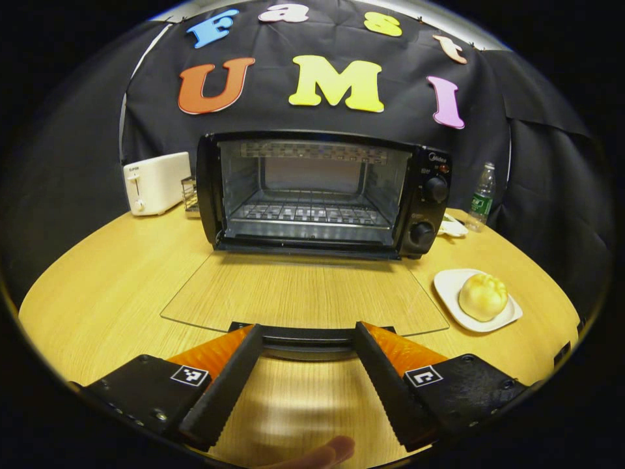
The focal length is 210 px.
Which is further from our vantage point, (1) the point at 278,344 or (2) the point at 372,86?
(2) the point at 372,86

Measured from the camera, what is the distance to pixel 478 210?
1.283ft

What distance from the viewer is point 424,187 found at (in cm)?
22.1

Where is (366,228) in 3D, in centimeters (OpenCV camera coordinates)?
(7.5, -0.9, 28.0)

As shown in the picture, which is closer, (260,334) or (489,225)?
(260,334)

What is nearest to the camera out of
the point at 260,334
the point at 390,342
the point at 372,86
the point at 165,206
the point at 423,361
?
the point at 423,361

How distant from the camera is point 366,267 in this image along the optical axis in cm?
27.1

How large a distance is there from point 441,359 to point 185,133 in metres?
0.87

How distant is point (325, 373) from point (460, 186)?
0.87 metres

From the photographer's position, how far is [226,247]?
0.27 m

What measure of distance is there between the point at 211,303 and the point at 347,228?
0.20 meters

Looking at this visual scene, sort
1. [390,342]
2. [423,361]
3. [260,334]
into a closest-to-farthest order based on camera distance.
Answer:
[423,361], [390,342], [260,334]

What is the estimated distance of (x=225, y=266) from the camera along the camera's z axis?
0.26 meters

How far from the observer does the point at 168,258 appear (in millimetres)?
258

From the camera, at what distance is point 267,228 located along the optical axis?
27.9cm

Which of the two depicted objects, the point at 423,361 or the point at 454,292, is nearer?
the point at 423,361

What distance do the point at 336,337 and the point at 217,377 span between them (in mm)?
99

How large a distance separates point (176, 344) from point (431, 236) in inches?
12.88

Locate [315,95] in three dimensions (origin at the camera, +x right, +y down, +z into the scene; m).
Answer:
(0.011, -0.532, 0.552)

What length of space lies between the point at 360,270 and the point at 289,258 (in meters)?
0.10

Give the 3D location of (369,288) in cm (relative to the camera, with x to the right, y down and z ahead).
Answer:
(6.7, 7.2, 23.2)

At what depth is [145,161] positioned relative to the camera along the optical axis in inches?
12.71

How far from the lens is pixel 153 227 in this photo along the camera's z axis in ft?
1.15
